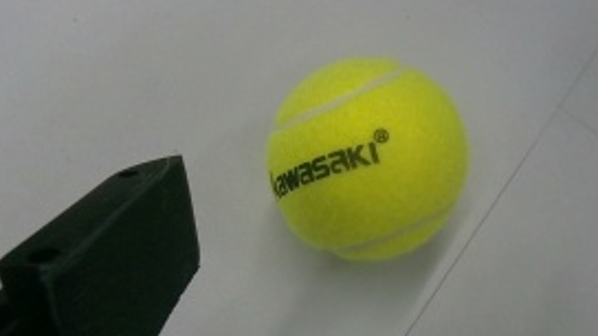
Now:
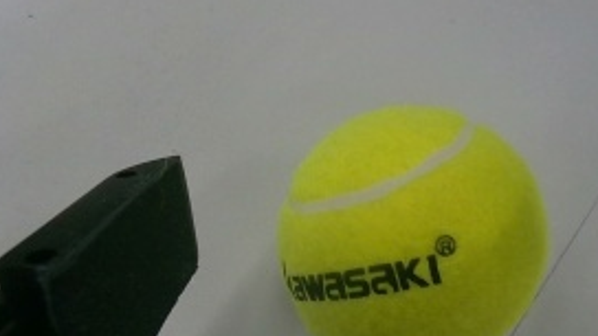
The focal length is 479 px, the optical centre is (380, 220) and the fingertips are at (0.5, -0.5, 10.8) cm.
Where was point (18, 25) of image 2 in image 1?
[64, 27]
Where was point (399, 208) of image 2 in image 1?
[348, 112]
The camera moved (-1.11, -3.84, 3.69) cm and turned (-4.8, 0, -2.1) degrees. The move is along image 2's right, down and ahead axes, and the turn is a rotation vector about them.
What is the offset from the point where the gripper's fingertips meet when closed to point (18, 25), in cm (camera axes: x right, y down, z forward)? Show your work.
Match in image 1: (64, 27)
Lens distortion: small
With the camera's turn undone = (64, 27) rotated by (4.8, 0, 2.1) degrees = (60, -34)
Disparity in y = -34 − 25 = -59 px
Pixels from centre = -34 − 220 = -254 px
Depth = (focal length × move down − pixels from centre × move ahead) ÷ disparity = (479 × (-3.84) − (-254) × 3.69) ÷ (-59) = (-1839.36 − (-937.26)) ÷ (-59) = -902.1 ÷ (-59) = 15.3 cm
Right of the camera ≈ -11.7 cm
Down from the camera ≈ -6.3 cm
From the fingertips = (right, down, depth) − fingertips = (-11.7, -6.3, 15.3) − (0.5, -0.5, 10.8) = (-12.2, -5.8, 4.5) cm
Would the fingertips close on that exact spot? no
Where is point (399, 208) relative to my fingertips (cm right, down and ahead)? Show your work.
Match in image 1: (348, 112)
Lens distortion: small
With the camera's turn undone = (348, 112) rotated by (4.8, 0, 2.1) degrees = (352, 68)
Disparity in y = 68 − 208 = -140 px
Pixels from centre = 68 − 220 = -152 px
Depth = (focal length × move down − pixels from centre × move ahead) ÷ disparity = (479 × (-3.84) − (-152) × 3.69) ÷ (-140) = (-1839.36 − (-560.88)) ÷ (-140) = -1278.48 ÷ (-140) = 9.1 cm
Right of the camera = (x − centre x) × depth ÷ focal length = (399 − 380) × 9.1 ÷ 479 = 0.4 cm
Down from the camera = (y − centre y) × depth ÷ focal length = (208 − 220) × 9.1 ÷ 479 = -0.2 cm
From the fingertips = (right, down, depth) − fingertips = (0.4, -0.2, 9.1) − (0.5, -0.5, 10.8) = (-0.1, 0.3, -1.7) cm
Would the fingertips close on that exact spot? yes
